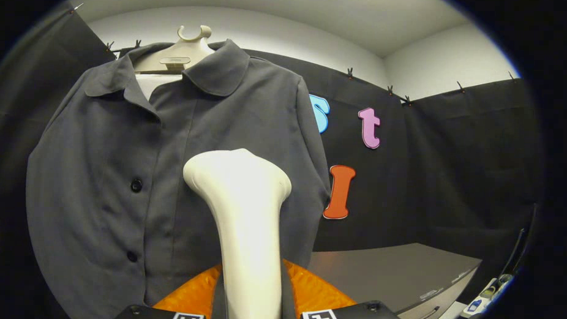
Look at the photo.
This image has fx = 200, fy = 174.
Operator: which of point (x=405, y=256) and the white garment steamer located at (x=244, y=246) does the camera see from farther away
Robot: point (x=405, y=256)
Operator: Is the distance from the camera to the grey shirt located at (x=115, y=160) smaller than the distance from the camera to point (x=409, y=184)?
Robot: yes
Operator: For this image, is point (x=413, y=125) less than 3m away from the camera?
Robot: yes
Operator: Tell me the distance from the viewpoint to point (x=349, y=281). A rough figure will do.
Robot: 0.32m
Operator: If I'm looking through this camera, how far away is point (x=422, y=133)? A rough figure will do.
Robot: 1.32m
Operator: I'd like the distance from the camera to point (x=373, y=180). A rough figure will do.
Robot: 1.23m
